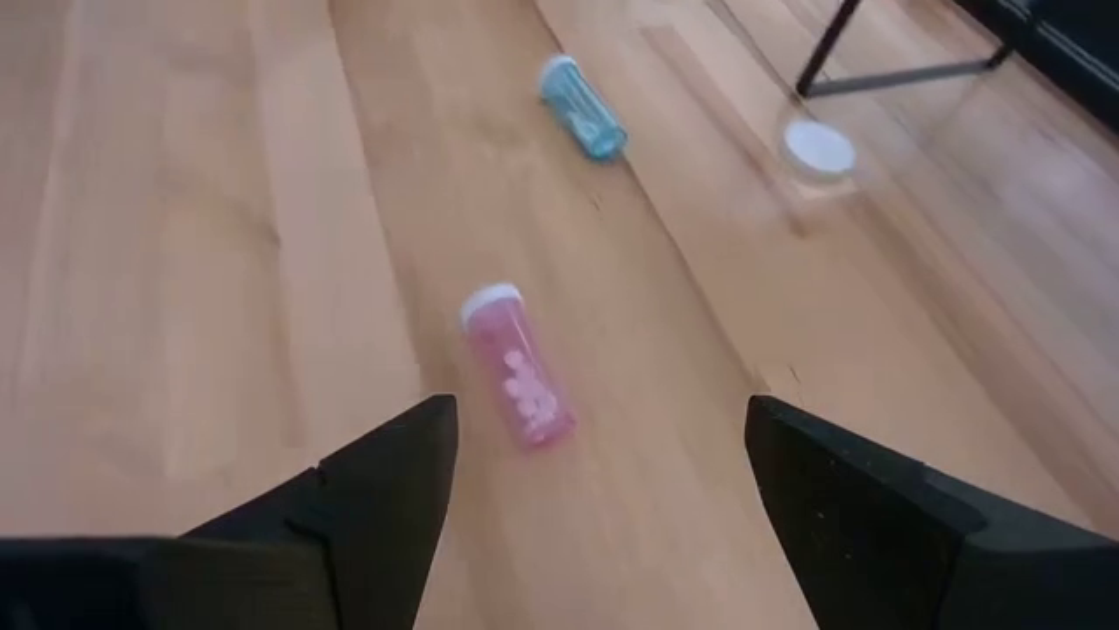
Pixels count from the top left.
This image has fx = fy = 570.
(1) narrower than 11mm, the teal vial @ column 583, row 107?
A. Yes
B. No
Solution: B.
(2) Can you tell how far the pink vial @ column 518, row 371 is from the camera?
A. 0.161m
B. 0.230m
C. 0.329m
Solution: B.
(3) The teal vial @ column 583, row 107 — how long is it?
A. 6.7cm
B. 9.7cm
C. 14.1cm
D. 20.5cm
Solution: A.
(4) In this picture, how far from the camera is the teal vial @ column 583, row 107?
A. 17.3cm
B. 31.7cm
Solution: B.
